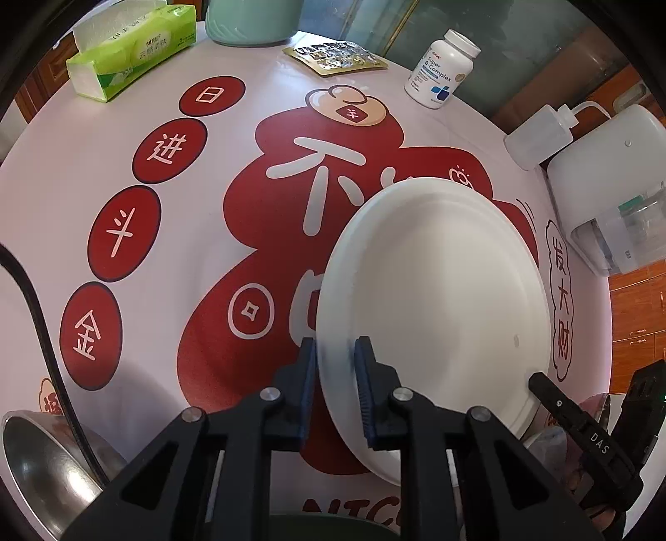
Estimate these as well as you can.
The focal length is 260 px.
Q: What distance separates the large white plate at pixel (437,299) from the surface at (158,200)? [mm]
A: around 191 mm
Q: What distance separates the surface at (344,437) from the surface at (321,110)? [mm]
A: around 229 mm
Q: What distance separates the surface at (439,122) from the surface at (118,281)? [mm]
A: around 320 mm
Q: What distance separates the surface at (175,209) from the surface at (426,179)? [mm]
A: around 167 mm
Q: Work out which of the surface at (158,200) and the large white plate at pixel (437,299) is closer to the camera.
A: the surface at (158,200)
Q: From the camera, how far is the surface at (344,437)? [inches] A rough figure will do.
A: around 4 in
